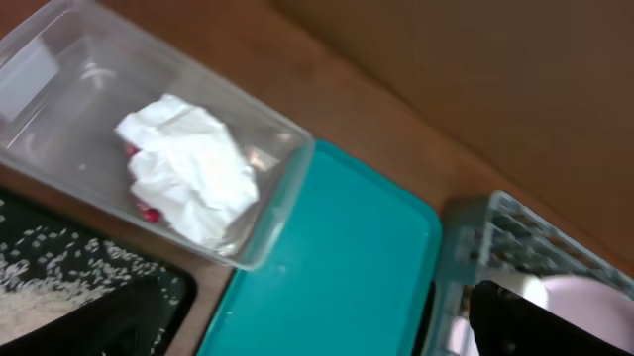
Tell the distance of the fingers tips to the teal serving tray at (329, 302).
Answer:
~41.1 centimeters
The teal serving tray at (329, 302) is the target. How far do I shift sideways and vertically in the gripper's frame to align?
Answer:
1.6 centimeters right, 30.3 centimeters down
